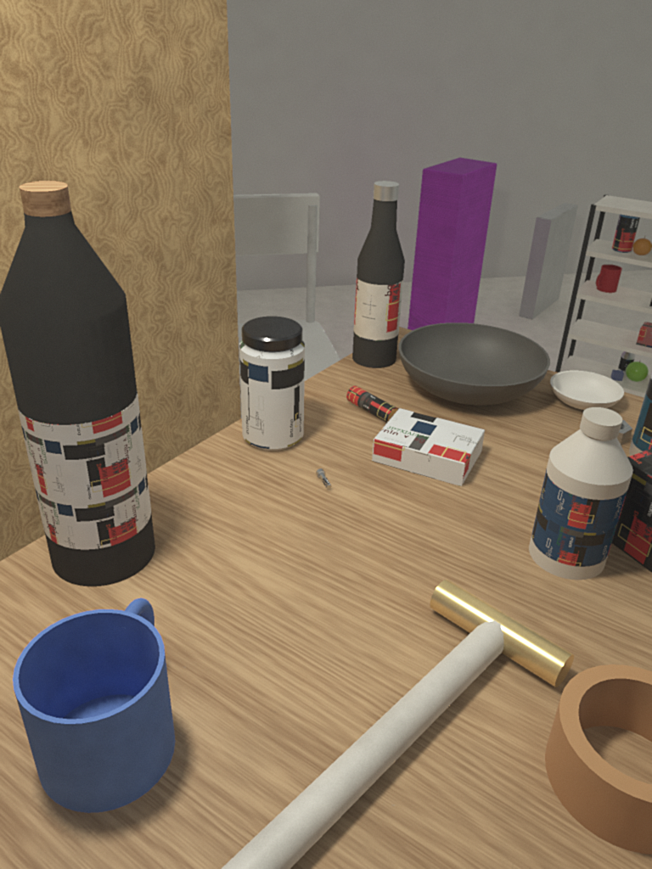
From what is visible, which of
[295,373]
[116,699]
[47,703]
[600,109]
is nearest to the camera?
[47,703]

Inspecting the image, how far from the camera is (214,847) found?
0.423 m

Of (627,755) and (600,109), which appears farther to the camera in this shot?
(600,109)

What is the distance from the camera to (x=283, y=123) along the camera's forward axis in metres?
3.446

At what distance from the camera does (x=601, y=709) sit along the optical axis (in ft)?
1.612

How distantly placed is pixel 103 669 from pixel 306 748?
14.5 cm

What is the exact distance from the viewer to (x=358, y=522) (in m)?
0.686

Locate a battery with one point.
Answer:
[371, 403]

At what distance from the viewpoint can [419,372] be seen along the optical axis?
2.804 feet

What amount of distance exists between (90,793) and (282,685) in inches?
5.75

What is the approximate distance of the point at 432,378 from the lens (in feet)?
2.766

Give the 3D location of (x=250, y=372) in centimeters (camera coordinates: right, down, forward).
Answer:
(-7.6, -6.2, 74.1)

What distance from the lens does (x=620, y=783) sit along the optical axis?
412 millimetres

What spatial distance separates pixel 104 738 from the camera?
0.407 m

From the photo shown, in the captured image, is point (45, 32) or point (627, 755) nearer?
point (627, 755)

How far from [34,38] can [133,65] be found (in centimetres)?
14.9

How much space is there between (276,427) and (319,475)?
0.237 ft

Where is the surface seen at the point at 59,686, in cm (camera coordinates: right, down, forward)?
(-17.4, 16.5, 47.7)

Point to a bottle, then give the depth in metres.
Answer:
(76, 395), 0.512 metres
